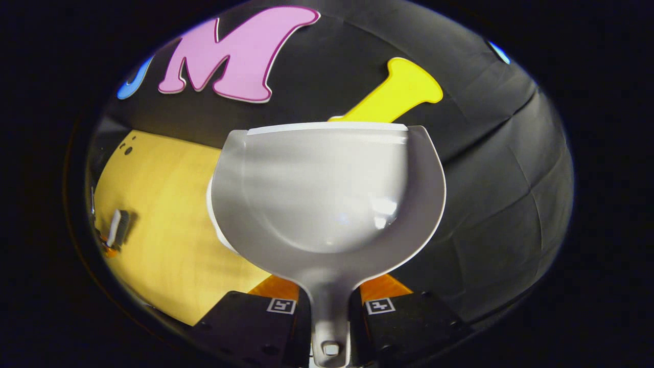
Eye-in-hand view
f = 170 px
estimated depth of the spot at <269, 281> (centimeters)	9.4
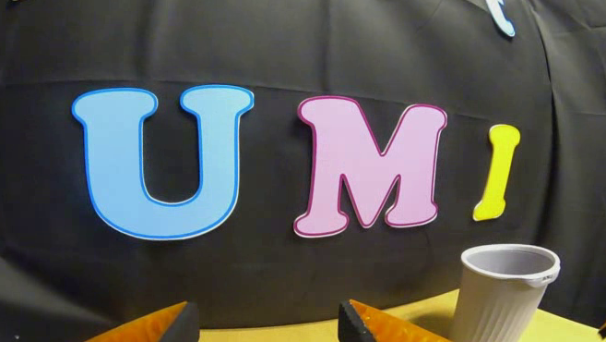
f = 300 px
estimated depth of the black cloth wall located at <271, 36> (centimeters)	52.6
